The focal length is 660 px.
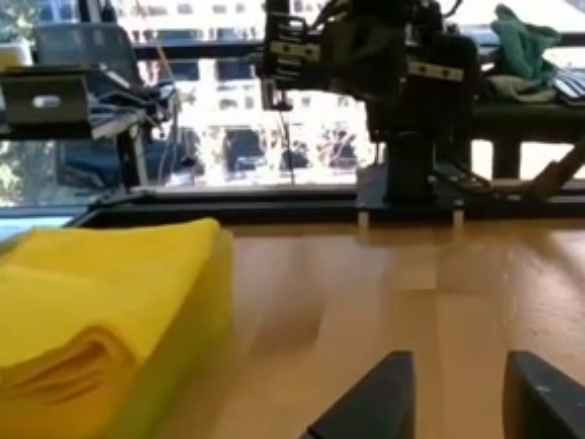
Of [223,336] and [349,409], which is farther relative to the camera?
[223,336]

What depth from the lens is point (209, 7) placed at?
3.416 m

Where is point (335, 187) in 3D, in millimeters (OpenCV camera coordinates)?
(58, -41, 854)

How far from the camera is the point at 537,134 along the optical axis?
1054mm

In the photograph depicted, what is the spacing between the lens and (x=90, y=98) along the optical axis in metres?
2.070

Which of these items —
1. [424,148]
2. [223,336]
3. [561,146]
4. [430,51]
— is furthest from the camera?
[561,146]

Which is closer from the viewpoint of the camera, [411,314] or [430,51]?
[411,314]

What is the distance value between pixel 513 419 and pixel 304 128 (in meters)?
3.203

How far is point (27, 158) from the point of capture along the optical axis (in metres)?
3.611

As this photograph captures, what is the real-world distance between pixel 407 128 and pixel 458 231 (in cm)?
12.8

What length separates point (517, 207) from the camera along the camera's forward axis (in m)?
0.742

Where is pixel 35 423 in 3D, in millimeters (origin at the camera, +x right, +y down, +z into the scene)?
(-124, 101, 338)

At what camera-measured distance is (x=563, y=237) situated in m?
0.673

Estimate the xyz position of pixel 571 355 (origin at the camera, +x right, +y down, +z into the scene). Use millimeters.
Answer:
(202, 98, 445)

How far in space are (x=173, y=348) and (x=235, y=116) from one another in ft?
10.153

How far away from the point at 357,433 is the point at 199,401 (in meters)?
0.395

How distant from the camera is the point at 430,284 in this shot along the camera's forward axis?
589mm

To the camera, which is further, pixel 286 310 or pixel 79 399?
pixel 286 310

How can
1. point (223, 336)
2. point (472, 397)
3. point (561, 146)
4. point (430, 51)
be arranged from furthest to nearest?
point (561, 146) → point (430, 51) → point (223, 336) → point (472, 397)

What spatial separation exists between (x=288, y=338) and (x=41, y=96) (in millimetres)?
1751

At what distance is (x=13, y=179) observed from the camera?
144.29 inches

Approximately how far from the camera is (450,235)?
0.710m

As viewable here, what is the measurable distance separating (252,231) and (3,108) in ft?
5.288
